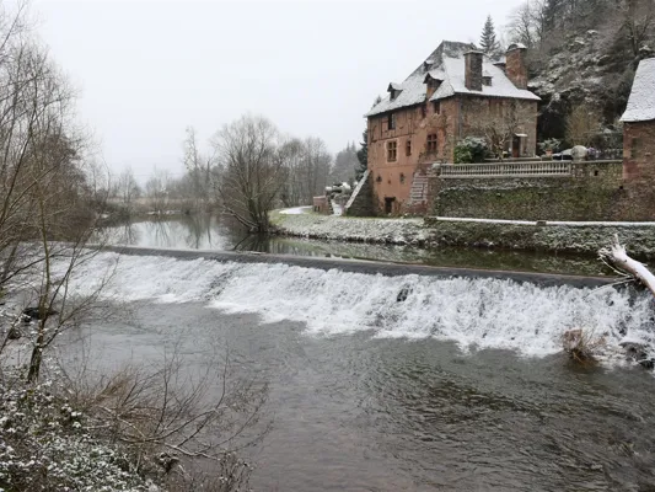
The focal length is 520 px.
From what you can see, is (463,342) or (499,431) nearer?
(499,431)

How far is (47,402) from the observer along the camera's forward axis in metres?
5.78

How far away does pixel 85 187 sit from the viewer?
52.4ft

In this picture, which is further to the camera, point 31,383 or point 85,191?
point 85,191

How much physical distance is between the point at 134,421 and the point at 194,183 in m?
72.4

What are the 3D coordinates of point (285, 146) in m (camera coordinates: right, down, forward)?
(-5.68, -13.38, 69.87)

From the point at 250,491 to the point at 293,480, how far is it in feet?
2.16

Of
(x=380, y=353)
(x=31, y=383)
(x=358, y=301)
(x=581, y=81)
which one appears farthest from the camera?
(x=581, y=81)

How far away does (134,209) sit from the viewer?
242 feet

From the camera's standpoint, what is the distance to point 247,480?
21.7ft

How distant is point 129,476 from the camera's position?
5370mm

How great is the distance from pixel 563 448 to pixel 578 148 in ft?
66.6

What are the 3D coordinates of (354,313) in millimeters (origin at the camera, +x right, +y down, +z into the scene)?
(756, 1887, 14613)

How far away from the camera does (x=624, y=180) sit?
73.6 ft

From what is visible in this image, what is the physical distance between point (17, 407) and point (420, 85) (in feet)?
107

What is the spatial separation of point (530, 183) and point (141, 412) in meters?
23.1

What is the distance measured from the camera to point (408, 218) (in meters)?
30.8

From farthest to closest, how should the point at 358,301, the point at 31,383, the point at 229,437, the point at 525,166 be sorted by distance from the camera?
the point at 525,166
the point at 358,301
the point at 229,437
the point at 31,383

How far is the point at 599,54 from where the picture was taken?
3663cm

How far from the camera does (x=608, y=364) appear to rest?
1057 centimetres

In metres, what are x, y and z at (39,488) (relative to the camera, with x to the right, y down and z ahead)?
(-2.61, 2.20, 4.63)

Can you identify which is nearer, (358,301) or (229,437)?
(229,437)

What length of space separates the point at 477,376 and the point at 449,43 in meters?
29.8
